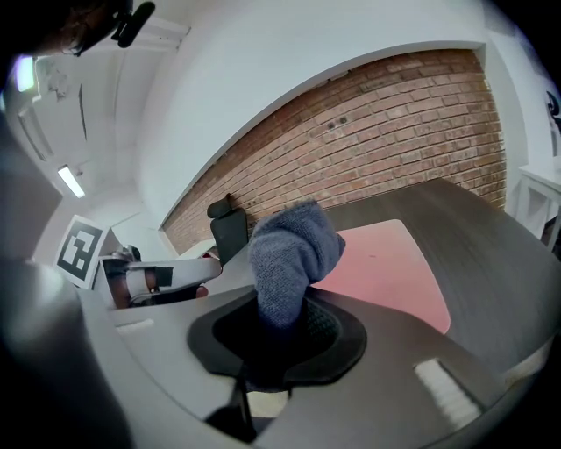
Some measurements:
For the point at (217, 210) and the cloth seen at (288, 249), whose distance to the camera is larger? the point at (217, 210)
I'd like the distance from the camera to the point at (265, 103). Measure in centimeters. about 57.0cm
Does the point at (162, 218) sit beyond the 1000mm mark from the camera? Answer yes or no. yes
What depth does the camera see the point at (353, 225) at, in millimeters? about 494mm
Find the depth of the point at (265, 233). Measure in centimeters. about 9.6cm
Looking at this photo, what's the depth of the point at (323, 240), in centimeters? about 9.4cm
